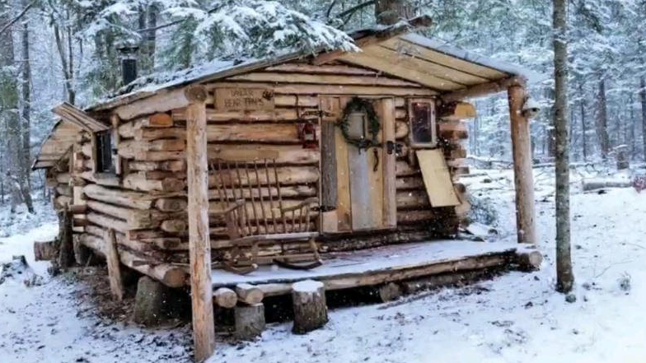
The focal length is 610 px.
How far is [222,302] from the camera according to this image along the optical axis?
6580 millimetres

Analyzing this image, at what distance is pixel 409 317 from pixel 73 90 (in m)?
11.8

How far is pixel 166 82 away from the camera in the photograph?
292 inches

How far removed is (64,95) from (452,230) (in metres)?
19.1

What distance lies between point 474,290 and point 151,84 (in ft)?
17.5

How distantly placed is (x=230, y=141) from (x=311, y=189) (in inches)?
56.4

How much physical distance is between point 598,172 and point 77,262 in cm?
1564

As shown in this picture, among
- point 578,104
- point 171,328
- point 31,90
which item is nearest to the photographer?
point 171,328

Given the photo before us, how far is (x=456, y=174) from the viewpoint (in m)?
10.2

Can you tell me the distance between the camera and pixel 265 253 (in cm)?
859

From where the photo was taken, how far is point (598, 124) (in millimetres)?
26366

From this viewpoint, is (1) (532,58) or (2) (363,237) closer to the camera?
(2) (363,237)

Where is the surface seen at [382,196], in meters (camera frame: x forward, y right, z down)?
(9.50, 0.92, 0.23)

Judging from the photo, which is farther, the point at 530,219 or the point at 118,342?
the point at 530,219

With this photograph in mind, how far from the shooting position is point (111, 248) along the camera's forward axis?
9258 millimetres

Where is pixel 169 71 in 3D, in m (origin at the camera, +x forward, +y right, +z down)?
(11.42, -2.94, -2.12)

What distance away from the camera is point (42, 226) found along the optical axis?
56.1 feet

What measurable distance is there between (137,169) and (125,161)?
541 mm

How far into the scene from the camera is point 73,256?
11840 mm

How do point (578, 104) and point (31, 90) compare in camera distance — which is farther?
point (578, 104)

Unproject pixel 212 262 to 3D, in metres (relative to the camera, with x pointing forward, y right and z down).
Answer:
(8.21, -1.50, 1.11)

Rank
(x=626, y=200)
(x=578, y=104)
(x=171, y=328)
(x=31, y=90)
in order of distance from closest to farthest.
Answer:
(x=171, y=328) → (x=626, y=200) → (x=31, y=90) → (x=578, y=104)

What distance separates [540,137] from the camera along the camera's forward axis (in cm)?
3877
